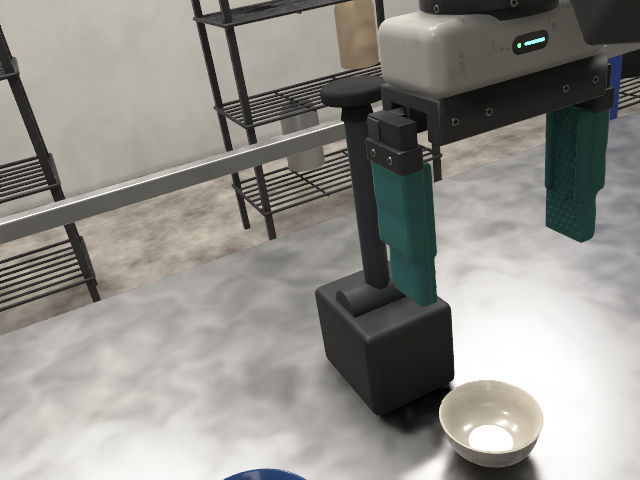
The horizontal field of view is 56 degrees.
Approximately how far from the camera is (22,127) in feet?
12.093

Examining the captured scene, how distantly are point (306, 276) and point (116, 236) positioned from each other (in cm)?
264.8

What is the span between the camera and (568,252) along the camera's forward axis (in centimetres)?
83.1

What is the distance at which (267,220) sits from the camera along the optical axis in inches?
106.05

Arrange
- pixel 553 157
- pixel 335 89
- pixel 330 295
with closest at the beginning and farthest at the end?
pixel 553 157 < pixel 335 89 < pixel 330 295

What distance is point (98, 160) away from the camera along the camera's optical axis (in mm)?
3952

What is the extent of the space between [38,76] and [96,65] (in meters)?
0.340

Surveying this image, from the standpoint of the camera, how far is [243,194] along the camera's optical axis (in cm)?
289.5

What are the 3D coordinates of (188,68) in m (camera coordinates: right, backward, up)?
(-0.864, -3.989, 1.127)

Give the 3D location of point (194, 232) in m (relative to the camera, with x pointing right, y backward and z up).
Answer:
(-0.660, -3.191, 0.039)

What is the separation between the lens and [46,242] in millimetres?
3359

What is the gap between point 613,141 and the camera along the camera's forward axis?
1.146m

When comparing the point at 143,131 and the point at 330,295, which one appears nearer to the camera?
the point at 330,295

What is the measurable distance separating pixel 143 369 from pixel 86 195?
1.867ft

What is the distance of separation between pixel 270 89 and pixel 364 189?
3886 mm

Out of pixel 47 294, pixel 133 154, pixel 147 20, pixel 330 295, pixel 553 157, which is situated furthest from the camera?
pixel 133 154

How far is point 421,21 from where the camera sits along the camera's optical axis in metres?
0.253

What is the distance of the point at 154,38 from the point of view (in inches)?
150.78

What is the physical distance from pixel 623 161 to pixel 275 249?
628 mm

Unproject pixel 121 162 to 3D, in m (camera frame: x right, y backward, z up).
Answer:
(-1.315, -4.022, 0.513)

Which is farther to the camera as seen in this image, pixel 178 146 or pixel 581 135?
pixel 178 146

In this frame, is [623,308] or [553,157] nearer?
[553,157]
